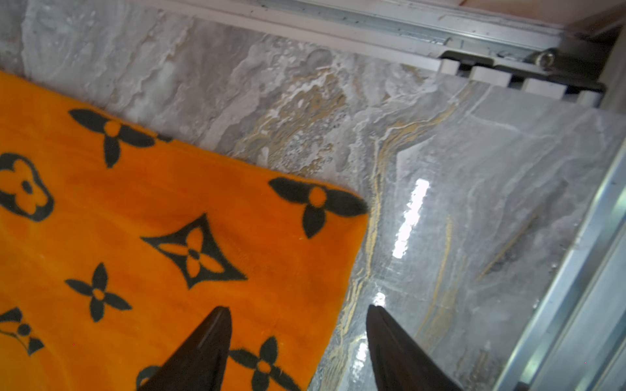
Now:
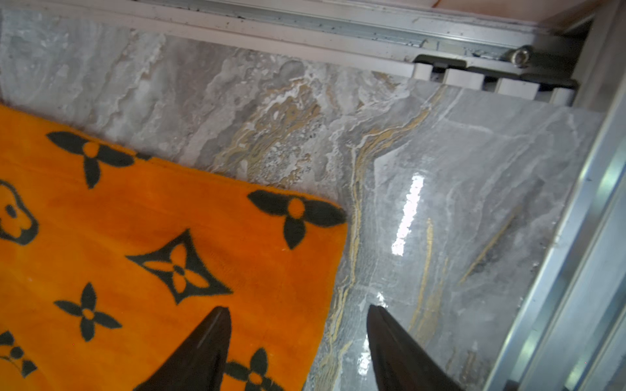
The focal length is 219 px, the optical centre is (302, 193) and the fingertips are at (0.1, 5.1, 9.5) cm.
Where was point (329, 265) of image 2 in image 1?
[346, 256]
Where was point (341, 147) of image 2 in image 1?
[365, 138]
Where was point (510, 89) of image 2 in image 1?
[537, 89]
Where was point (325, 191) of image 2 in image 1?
[346, 182]
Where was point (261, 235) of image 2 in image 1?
[279, 223]
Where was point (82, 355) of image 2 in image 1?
[90, 335]
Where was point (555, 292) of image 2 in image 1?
[572, 295]
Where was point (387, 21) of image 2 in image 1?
[412, 17]
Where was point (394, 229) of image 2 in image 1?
[413, 223]
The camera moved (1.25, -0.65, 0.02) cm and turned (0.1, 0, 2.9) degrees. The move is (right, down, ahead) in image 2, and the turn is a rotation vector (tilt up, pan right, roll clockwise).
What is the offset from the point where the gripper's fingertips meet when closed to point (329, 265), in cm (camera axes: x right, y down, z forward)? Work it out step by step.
In image 1: (346, 256)
Lens distortion: small
Without the rotation = (346, 256) rotated by (-0.1, 0, -2.9) degrees = (349, 254)
Disparity in x = 349 - 329 = 20 px
Pixels from centre = 349 - 302 = 47 px
Depth = (focal length * move right - pixels from centre * move ahead) / disparity = (219 * 1.25 - 47 * 0.02) / 20 = (273.75 - 0.94) / 20 = 272.81 / 20 = 13.6 cm
Right of the camera ~ 1.6 cm
Down from the camera ~ 4.2 cm
From the fingertips = (right, down, depth) - fingertips = (1.6, 4.2, 13.6) - (0.1, 5.1, 9.5) = (1.5, -0.9, 4.1) cm
Between the fingers? no
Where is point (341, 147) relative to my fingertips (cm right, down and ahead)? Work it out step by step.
In image 1: (365, 138)
Lens distortion: small
Without the rotation = (365, 138) rotated by (-0.1, 0, -2.9) degrees = (362, 135)
Disparity in x = 362 - 341 = 21 px
Pixels from centre = 362 - 302 = 60 px
Depth = (focal length * move right - pixels from centre * move ahead) / disparity = (219 * 1.25 - 60 * 0.02) / 21 = (273.75 - 1.2) / 21 = 272.55 / 21 = 13.0 cm
Right of the camera ~ 2.3 cm
Down from the camera ~ -2.5 cm
From the fingertips = (right, down, depth) - fingertips = (2.3, -2.5, 13.0) - (0.1, 5.1, 9.5) = (2.2, -7.6, 3.5) cm
Between the fingers? no
